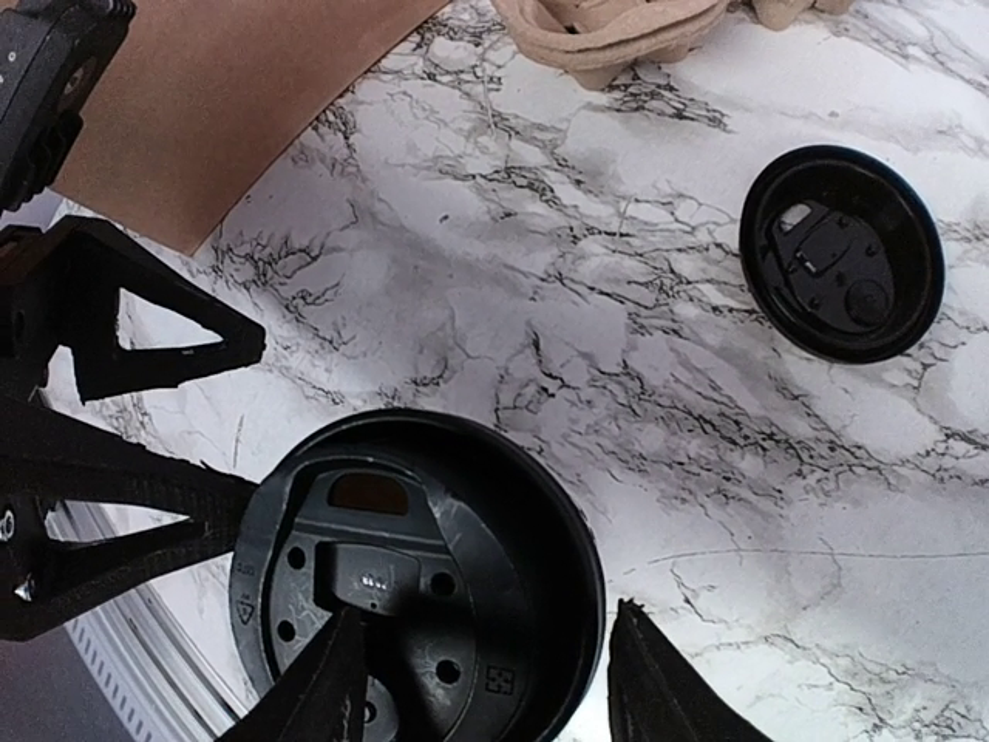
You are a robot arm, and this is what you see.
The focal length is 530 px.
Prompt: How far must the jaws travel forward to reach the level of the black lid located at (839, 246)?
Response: About 12.1 cm

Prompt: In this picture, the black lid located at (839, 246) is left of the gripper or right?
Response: Right

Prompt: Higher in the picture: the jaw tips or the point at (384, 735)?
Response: The jaw tips

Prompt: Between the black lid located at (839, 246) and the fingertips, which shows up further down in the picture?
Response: The fingertips

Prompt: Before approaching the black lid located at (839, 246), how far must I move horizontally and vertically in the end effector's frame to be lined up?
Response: Right 14.6 cm / up 5.3 cm

